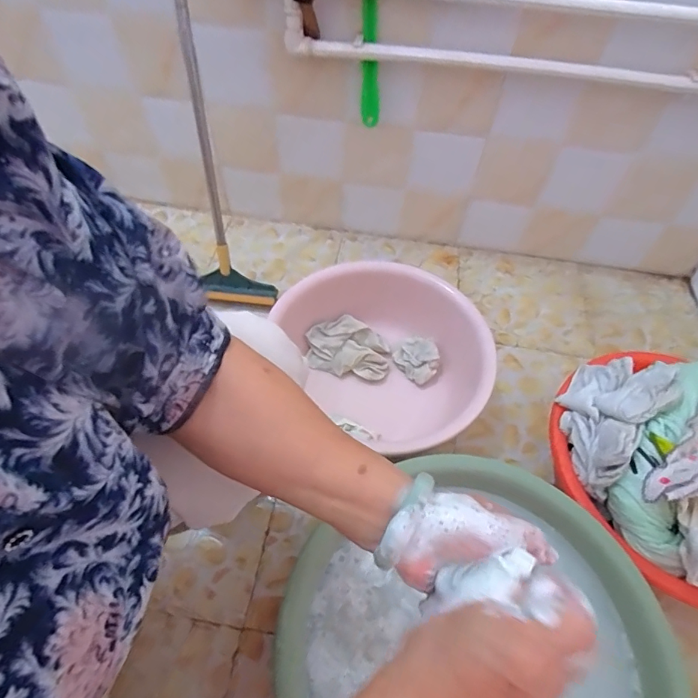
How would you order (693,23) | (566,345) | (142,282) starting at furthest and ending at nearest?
(566,345)
(693,23)
(142,282)

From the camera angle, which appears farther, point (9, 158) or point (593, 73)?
point (593, 73)

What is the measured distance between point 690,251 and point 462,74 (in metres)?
0.655

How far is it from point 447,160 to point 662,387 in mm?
613

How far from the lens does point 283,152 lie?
101.2cm

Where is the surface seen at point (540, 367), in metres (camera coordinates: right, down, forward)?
(0.405, 0.039, 0.951)

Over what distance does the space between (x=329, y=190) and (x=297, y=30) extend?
0.344 metres

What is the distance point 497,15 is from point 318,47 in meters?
0.298

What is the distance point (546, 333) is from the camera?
99.2 cm

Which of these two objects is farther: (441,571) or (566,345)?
(566,345)

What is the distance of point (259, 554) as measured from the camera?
71.1cm

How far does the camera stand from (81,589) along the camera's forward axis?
24.6 cm

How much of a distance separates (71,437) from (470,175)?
3.183 ft

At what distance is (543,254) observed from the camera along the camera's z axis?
3.681ft

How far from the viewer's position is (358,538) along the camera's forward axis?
1.102 ft

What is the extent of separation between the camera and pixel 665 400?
2.144 ft

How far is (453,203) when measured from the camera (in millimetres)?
1061

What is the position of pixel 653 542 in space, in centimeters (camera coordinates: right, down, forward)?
(40.3, 25.6, 59.6)

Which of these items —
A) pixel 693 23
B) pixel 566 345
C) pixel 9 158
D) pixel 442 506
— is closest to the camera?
pixel 9 158

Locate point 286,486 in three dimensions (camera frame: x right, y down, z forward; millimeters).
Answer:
(-46, 102, 333)

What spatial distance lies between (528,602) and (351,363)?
2.088 ft

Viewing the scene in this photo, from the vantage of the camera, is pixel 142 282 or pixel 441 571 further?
pixel 441 571

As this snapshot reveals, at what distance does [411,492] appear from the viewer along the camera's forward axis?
1.075 feet
